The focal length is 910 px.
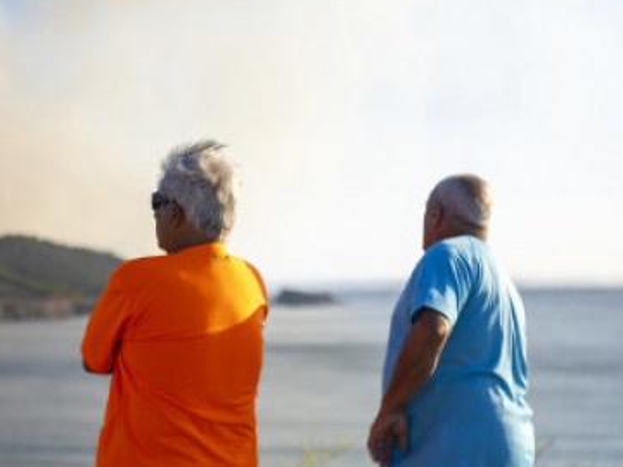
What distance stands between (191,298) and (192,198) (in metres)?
0.27

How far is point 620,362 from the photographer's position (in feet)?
176

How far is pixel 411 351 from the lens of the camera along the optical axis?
2.55 metres

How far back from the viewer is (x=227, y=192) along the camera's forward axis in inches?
97.9

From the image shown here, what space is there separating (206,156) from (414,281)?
0.69m

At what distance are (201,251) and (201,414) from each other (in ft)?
1.42

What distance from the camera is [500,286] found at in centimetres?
277

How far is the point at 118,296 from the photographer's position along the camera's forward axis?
2.36 m

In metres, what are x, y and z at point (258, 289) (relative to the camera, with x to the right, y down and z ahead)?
(-0.15, 0.16, 2.61)

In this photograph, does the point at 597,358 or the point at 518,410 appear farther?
the point at 597,358

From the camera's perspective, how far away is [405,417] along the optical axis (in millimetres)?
2669

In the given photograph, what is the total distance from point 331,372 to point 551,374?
10.7 m

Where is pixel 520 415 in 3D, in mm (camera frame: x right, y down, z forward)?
(590, 525, 2744)

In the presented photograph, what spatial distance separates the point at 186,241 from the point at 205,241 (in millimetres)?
53

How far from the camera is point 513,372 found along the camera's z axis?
2847mm

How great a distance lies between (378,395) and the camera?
1504 inches

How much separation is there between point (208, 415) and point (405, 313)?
67 centimetres

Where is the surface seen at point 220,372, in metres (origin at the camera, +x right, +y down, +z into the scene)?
(-0.24, 0.37, 2.43)

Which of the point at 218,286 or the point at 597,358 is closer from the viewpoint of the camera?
the point at 218,286

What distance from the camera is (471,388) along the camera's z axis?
2674 mm
